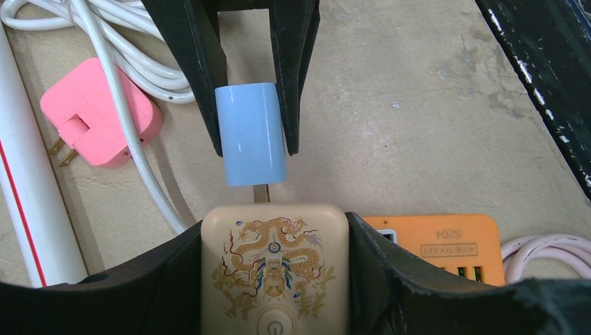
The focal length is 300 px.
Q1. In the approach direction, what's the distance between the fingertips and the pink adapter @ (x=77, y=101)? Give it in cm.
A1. 8.1 centimetres

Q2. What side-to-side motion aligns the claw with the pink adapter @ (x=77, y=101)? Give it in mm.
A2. Left 137 millimetres

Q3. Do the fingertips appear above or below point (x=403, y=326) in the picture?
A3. Above

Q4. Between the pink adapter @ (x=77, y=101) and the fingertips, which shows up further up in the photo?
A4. The pink adapter @ (x=77, y=101)

